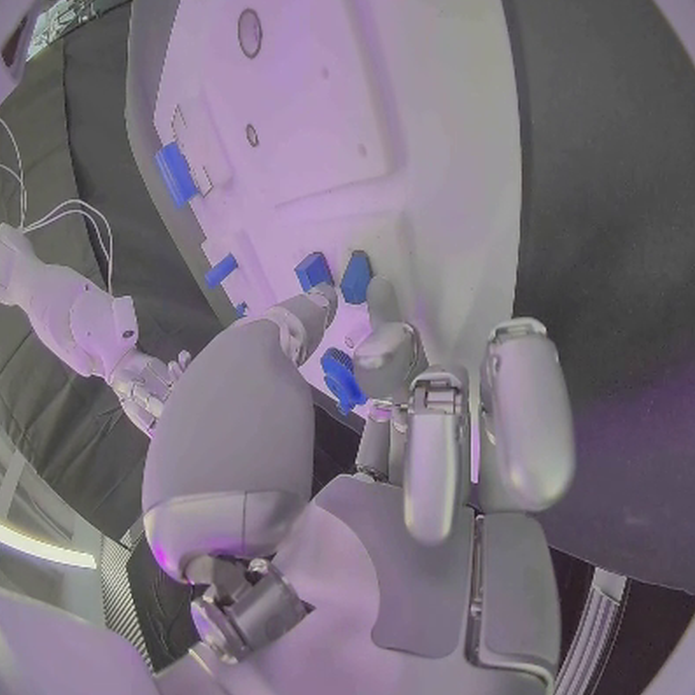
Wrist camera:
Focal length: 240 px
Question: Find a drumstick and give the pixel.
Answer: I can't find the drumstick in this picture.

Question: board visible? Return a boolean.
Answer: True

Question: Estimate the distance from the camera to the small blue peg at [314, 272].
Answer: Depth: 14.5 centimetres.

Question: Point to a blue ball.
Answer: There isn't a blue ball in this view.

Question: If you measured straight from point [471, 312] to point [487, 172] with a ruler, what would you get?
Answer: Just about 5.2 centimetres.

